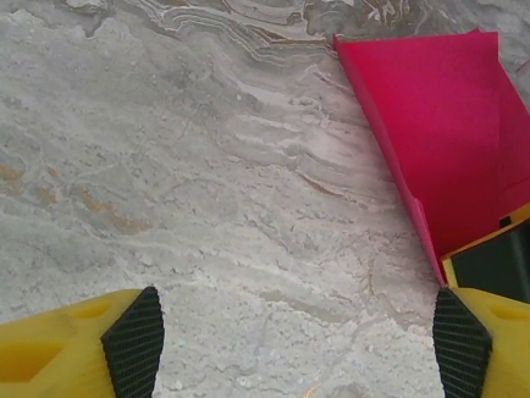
Figure out the distance from the fingertips to the folded magenta-pink paper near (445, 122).
~204mm
